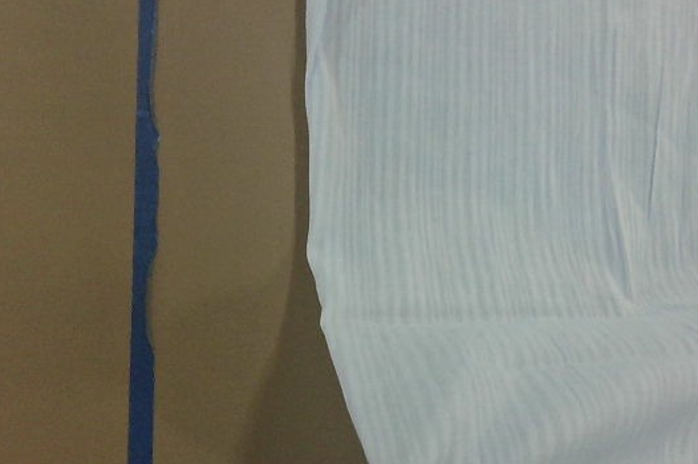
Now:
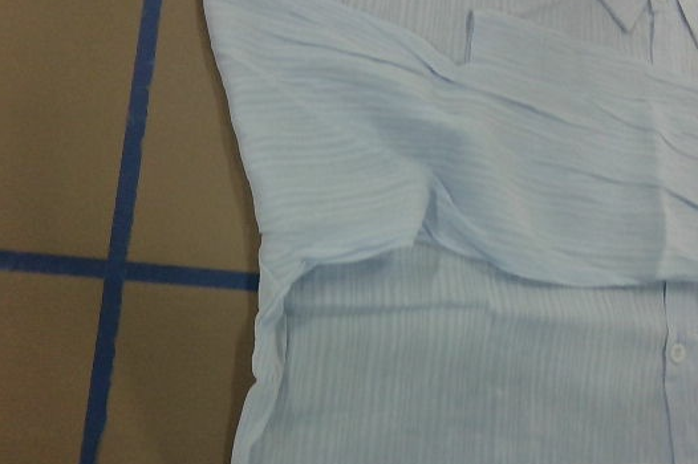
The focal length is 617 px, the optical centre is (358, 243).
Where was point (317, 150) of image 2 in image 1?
out of view
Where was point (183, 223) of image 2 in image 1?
out of view
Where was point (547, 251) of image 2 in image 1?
out of view
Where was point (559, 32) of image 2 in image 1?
out of view
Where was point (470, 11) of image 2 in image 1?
out of view
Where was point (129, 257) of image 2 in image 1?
out of view
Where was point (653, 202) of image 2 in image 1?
out of view
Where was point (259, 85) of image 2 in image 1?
out of view
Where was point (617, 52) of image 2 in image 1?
out of view
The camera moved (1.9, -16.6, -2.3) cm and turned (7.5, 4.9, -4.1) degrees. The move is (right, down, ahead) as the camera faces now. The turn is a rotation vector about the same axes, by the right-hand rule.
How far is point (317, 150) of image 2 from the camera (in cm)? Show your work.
In image 1: out of view, so can't triangulate
Depth: about 35.9 cm
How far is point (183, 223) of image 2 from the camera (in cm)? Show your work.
In image 1: out of view, so can't triangulate
Depth: about 33.0 cm
